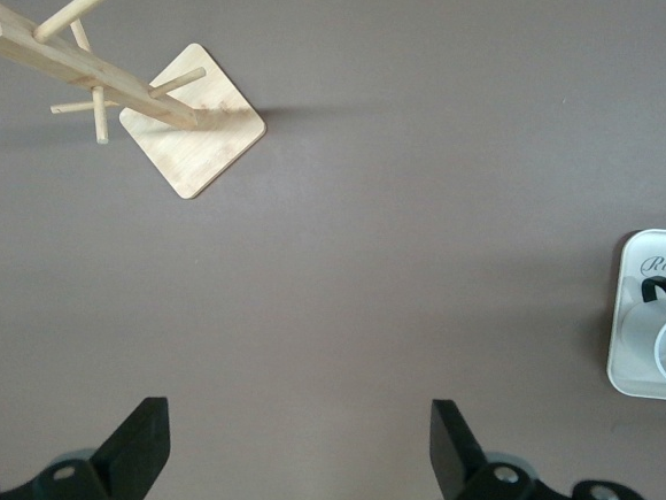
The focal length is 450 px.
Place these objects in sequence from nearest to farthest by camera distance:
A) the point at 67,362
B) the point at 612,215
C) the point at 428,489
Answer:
the point at 612,215, the point at 428,489, the point at 67,362

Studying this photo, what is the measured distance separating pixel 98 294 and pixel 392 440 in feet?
1.615

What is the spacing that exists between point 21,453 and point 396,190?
0.733 metres

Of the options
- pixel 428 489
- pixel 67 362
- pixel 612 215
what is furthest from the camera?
pixel 67 362

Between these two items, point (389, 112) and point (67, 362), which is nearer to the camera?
point (389, 112)

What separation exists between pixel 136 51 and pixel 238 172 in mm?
231

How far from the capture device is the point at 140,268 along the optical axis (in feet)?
2.171

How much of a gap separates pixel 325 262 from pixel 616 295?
0.388m

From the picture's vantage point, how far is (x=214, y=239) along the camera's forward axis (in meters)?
0.646

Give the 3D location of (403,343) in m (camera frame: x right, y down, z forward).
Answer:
(0.099, 0.131, 0.626)

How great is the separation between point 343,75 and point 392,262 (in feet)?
0.866

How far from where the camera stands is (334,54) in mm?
606

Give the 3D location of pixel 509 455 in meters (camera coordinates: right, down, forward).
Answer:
(0.248, 0.290, 0.622)

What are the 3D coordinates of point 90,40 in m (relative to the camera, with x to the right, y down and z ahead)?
(-0.354, -0.304, 0.642)

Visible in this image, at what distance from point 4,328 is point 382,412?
60.9cm

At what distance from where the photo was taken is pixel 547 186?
0.589 m

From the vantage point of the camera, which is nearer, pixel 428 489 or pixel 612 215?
pixel 612 215

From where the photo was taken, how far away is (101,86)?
41.5 cm

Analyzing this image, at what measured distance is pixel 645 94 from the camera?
56.7cm

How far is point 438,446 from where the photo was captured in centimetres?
13.9

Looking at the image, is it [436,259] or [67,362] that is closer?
[436,259]

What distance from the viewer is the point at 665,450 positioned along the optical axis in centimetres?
59.8

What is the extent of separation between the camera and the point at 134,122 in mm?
638
